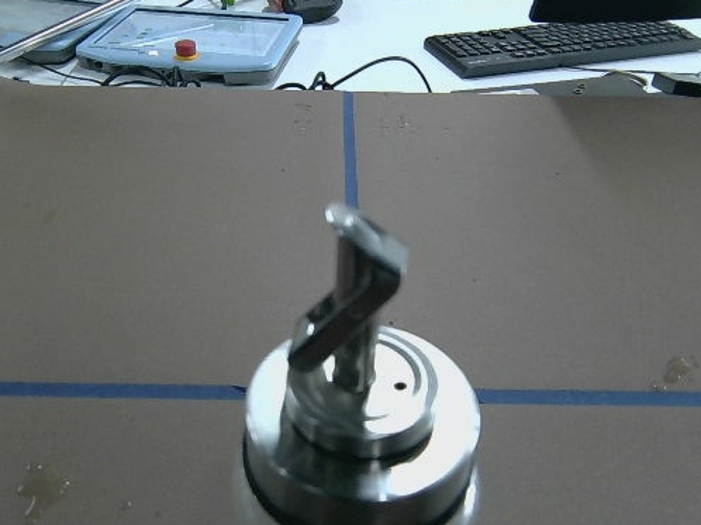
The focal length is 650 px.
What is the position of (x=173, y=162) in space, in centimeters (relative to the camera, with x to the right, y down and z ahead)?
(-14.9, -8.4, 54.5)

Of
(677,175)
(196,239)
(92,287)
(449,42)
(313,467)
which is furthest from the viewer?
(449,42)

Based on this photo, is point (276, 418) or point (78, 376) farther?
point (78, 376)

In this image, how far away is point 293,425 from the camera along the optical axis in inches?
5.30

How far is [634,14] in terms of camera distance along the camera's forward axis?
0.772 m

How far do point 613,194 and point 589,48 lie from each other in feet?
1.951

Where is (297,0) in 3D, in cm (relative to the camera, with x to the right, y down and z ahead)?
(-8.9, -43.8, 110.0)

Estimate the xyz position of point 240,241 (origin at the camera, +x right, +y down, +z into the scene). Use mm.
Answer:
(-79, -15, 463)

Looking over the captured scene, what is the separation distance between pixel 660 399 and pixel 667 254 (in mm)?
147

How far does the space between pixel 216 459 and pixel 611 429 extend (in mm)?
206

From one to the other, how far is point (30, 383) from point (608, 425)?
31.4cm

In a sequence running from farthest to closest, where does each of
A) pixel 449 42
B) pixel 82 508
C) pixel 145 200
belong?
1. pixel 449 42
2. pixel 145 200
3. pixel 82 508

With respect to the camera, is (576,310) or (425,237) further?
(425,237)

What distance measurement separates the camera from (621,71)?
3.315 feet

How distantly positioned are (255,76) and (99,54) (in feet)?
0.753

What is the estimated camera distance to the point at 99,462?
12.29 inches

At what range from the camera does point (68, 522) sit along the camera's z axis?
28.6 centimetres

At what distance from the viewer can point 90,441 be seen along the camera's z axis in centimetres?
32.1

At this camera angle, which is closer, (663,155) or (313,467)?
(313,467)

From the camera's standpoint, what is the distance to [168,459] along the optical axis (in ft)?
1.037

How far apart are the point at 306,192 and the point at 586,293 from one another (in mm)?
221

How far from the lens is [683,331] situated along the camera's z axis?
411mm

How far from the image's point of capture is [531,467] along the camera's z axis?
1.068ft
